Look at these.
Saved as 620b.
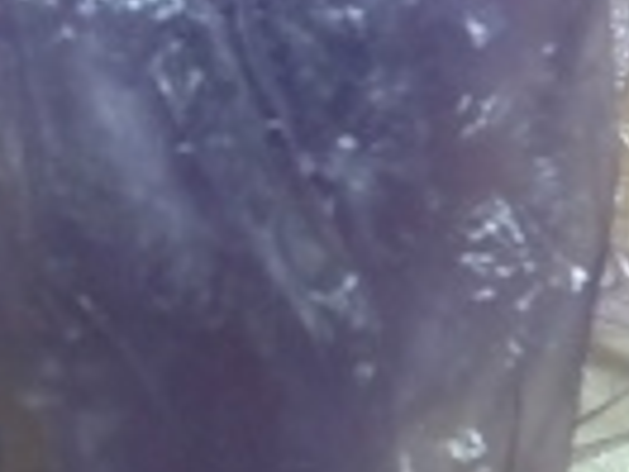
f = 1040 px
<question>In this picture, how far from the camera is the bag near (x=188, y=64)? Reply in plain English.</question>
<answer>0.063 m.</answer>
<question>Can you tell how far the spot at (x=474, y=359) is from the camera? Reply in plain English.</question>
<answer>The spot at (x=474, y=359) sits about 0.074 m away.</answer>
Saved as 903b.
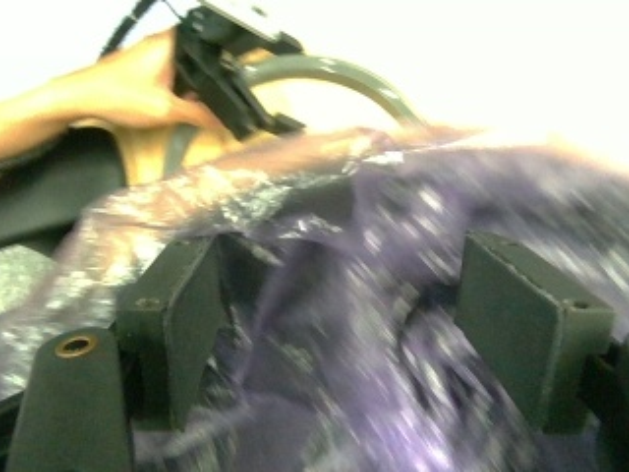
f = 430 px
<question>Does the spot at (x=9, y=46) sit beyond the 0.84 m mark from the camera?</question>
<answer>Yes</answer>
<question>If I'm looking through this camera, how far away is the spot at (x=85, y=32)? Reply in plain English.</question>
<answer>Around 1.193 m.</answer>
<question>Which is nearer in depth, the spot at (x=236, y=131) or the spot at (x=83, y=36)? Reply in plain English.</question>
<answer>The spot at (x=236, y=131), I think.</answer>
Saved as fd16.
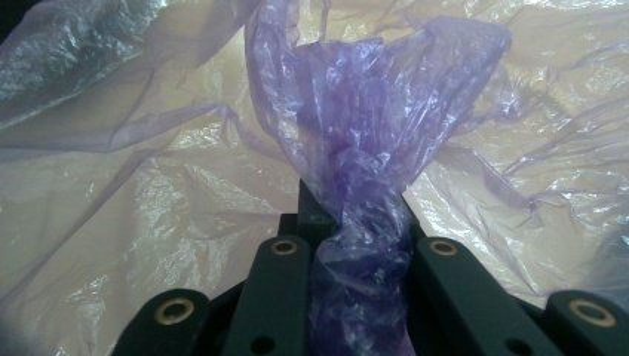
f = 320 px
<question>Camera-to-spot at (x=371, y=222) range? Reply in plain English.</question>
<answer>Somewhere near 0.085 m.</answer>
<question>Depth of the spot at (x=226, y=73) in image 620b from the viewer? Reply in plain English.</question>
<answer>I'd say 0.064 m.</answer>
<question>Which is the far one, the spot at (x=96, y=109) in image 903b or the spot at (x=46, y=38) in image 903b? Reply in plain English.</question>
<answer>The farther one is the spot at (x=46, y=38) in image 903b.</answer>
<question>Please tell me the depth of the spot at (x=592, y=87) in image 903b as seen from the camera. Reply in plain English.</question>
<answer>I'd estimate 0.432 m.</answer>
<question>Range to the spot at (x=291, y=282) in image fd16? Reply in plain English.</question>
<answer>Somewhere near 0.062 m.</answer>
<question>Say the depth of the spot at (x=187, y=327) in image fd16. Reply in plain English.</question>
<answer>It's roughly 0.054 m from the lens.</answer>
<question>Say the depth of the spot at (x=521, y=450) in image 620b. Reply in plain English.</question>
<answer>About 0.075 m.</answer>
